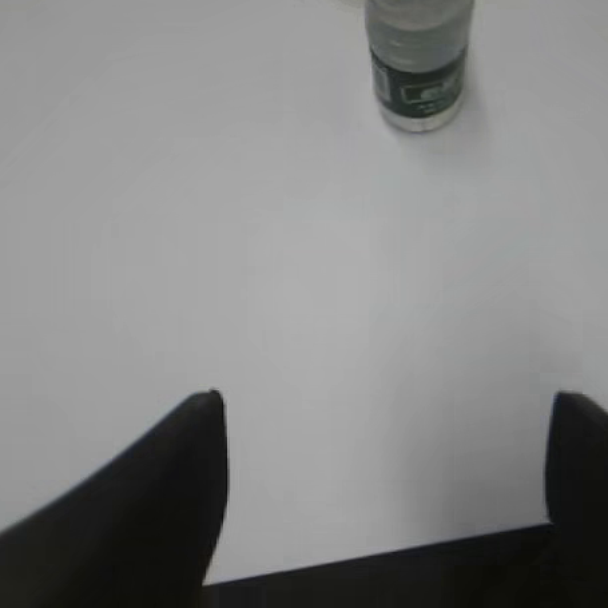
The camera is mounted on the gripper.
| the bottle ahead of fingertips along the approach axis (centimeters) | 25 |
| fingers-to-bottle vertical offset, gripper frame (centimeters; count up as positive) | +7 |
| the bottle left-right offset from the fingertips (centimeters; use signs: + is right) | +2 |
